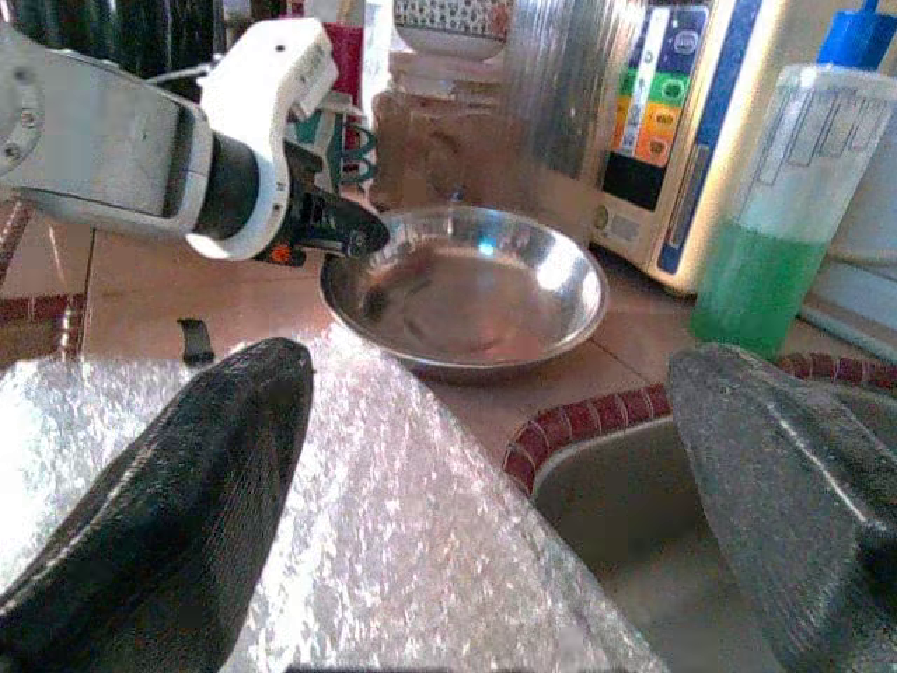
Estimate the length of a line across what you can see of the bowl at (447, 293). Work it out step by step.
Actual size: about 15.7 cm
Edge pixels: (323, 293), (607, 293)
Apparent size = 607 - 323 = 284 px
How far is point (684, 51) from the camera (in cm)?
37.8
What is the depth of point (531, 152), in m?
0.455
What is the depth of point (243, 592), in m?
0.071
